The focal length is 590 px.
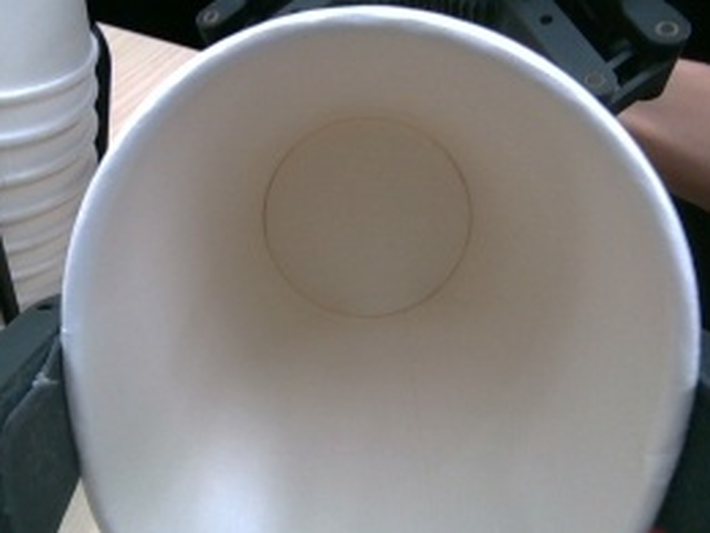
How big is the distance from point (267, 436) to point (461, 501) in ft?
0.124

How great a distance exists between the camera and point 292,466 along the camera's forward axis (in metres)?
0.108

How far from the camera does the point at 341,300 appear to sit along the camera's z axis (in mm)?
171

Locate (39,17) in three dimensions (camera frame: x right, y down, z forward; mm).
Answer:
(-91, -72, 160)

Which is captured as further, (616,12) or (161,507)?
(616,12)

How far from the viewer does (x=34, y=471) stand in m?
0.065

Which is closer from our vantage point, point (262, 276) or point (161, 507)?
point (161, 507)

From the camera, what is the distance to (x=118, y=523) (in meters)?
0.075

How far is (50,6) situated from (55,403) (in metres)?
0.143

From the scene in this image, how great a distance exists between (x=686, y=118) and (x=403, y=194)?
196 millimetres

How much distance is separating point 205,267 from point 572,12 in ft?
0.413

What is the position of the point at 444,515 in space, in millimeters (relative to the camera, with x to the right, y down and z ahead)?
(14, 40, 96)

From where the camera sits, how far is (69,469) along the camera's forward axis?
0.075 m

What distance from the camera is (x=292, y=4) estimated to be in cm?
17.8

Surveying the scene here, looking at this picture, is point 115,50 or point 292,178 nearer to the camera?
point 292,178

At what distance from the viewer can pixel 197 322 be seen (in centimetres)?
10.8

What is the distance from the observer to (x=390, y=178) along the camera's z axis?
0.156 metres

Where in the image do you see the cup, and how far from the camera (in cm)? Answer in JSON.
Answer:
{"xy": [371, 333], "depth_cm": 16.5}
